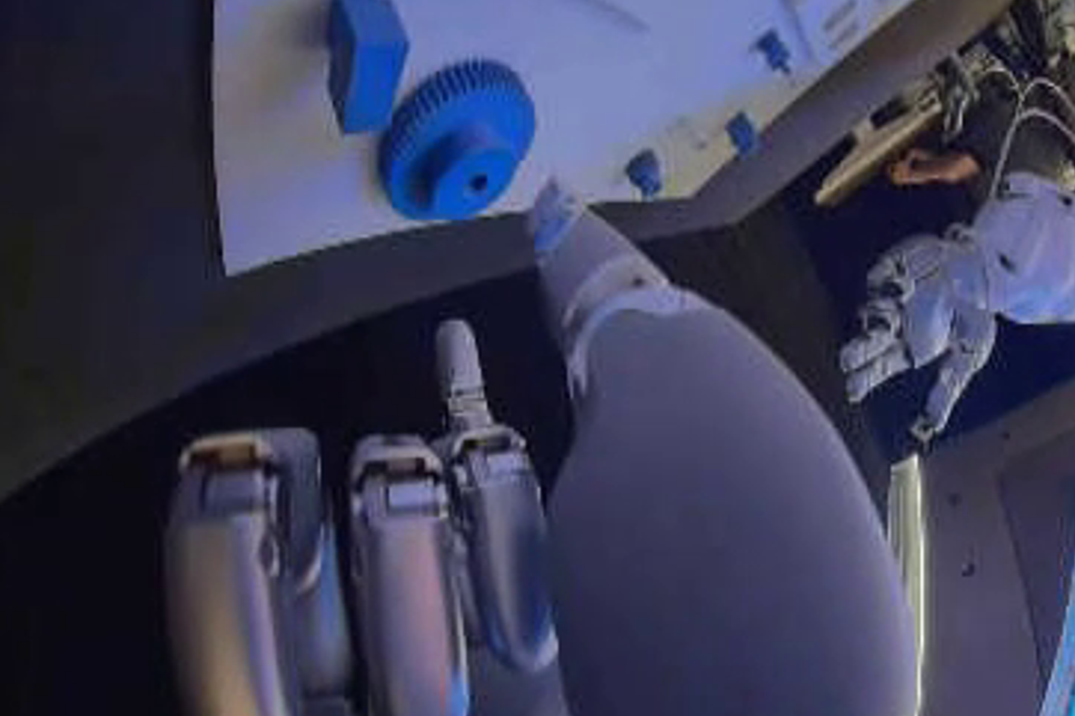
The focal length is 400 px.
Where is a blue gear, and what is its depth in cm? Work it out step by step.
Position in the image: (464, 132)
Edge pixels: (396, 205), (520, 81)
Size in pixels = √((520 − 396)² + (205 − 81)²) = 175 px
Actual size ≈ 5.5 cm
Depth = focal length × actual size / size in pixels = 400 × 5.5 / 175 = 12.6 cm
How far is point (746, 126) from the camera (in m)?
0.257
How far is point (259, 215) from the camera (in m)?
0.106
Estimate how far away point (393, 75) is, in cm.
7.1
